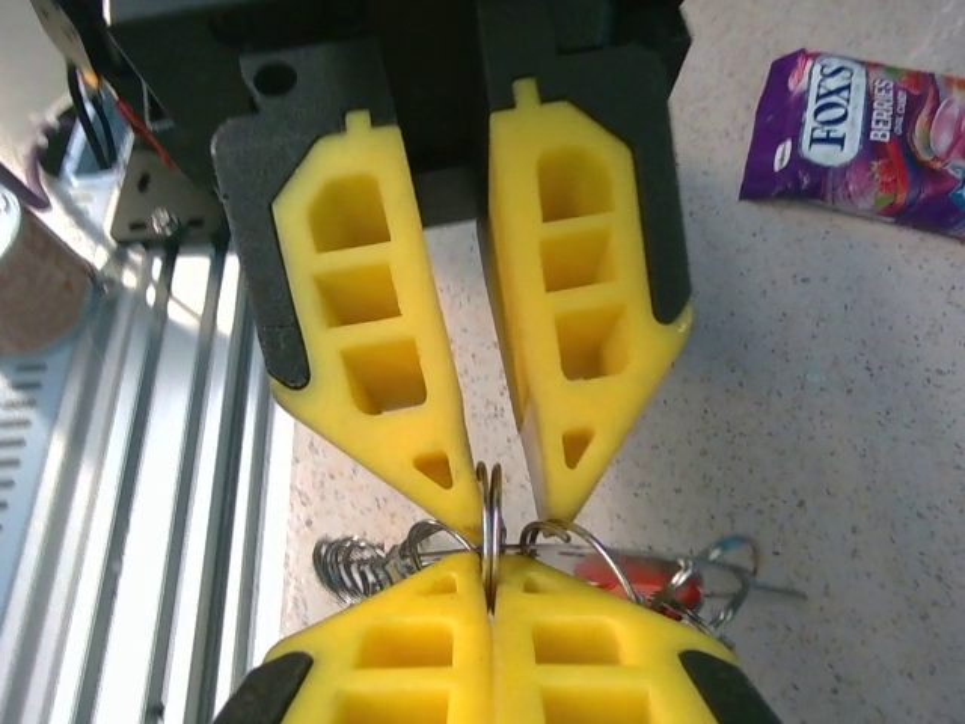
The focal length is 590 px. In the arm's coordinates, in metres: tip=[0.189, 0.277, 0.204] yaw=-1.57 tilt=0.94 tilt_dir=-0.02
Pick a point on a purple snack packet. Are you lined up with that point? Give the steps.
Purple snack packet: pixel (855, 136)
Going straight down, the gripper lands at: (485, 646)
Offset right in the picture ~ 0.228 m
Offset up in the picture ~ 0.277 m
Picture right, in the arm's axes = (cos(yaw), sin(yaw)) = (cos(-1.57), sin(-1.57)) = (0.001, -1.000)
Picture up, in the arm's axes = (-sin(yaw), cos(yaw)) = (1.000, 0.001)
Move = offset right * picture right + offset up * picture up = 0.228 * (0.001, -1.000) + 0.277 * (1.000, 0.001) = (0.277, -0.228) m
New position = tip + move = (0.189, 0.277) + (0.277, -0.228) = (0.466, 0.049) m
Length of the move = sqrt(0.277**2 + (-0.228)**2) = 0.359 m
Lined up (within 0.02 m)? 0.359 >= 0.02, so no
